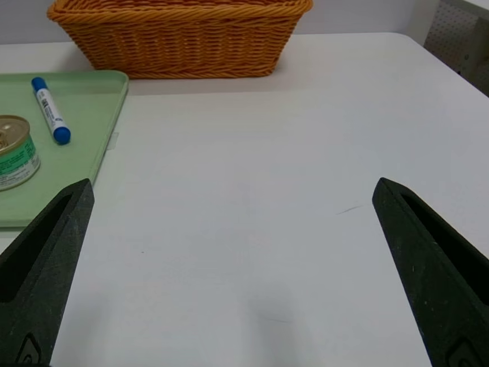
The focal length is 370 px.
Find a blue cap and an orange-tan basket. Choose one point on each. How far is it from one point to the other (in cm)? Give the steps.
Blue cap: at (63, 135), depth ≈ 34.3 cm
Orange-tan basket: at (150, 38), depth ≈ 40.9 cm
Offset in the image plane ≈ 14.1 cm
Depth offset = 40.9 - 34.3 = 6.6 cm
Distance = sqrt(offset in the image plane^2 + depth offset^2) = sqrt(14.1^2 + 6.6^2) = 15.6 cm
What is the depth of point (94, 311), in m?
0.218
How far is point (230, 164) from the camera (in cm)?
32.2
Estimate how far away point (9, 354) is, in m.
0.066
